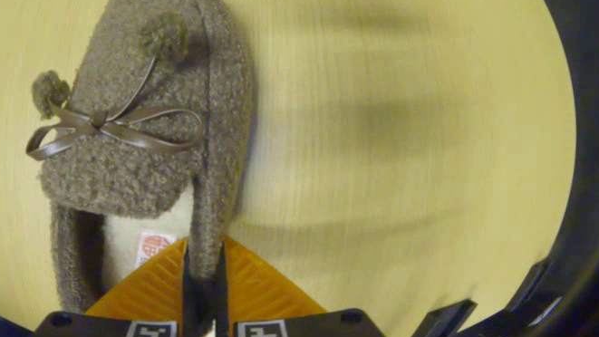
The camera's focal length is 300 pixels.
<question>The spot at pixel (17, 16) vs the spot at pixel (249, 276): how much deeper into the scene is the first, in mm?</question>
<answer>Approx. 21 millimeters.</answer>
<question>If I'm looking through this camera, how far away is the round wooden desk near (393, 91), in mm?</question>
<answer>Approx. 189 millimeters.</answer>
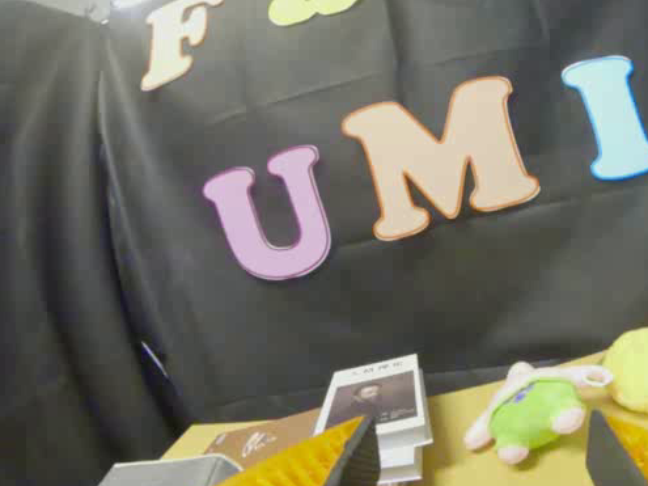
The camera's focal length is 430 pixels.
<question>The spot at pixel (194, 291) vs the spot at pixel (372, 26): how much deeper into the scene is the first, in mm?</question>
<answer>Approx. 190 millimeters.</answer>
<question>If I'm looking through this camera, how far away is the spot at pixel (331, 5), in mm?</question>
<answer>Approx. 1005 millimeters.</answer>
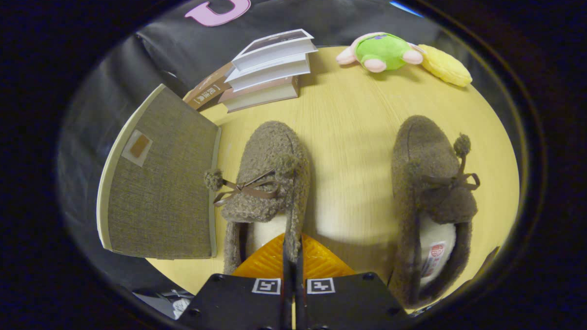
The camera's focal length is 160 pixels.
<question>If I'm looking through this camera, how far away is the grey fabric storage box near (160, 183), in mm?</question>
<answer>Approx. 145 millimeters.</answer>
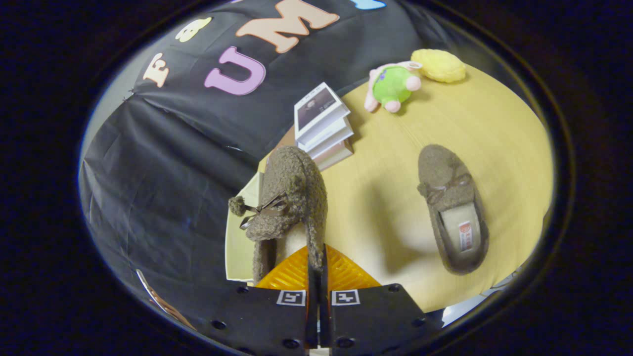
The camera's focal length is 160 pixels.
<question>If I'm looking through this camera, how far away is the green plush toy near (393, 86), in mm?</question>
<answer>Approx. 289 millimeters.</answer>
